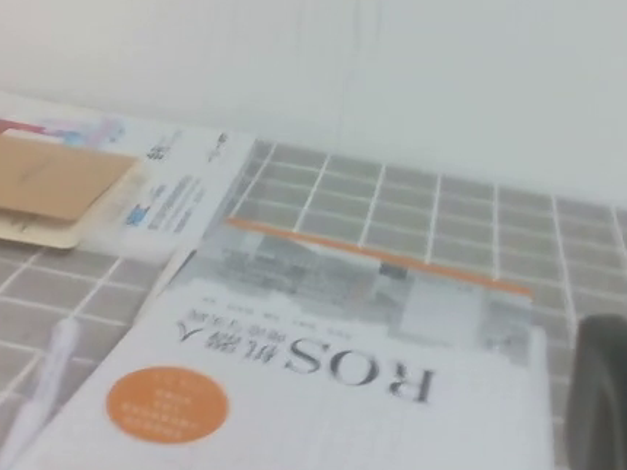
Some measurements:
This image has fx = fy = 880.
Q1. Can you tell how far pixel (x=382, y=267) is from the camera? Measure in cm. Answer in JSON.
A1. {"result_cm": 50.7}

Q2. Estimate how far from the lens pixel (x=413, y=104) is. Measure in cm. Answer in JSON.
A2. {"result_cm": 73.1}

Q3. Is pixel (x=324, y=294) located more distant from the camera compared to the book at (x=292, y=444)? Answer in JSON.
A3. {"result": true}

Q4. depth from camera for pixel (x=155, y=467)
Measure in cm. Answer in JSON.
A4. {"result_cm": 34.2}

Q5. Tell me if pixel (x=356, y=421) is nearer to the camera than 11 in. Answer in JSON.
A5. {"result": false}

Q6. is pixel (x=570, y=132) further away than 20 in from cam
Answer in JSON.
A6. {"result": true}

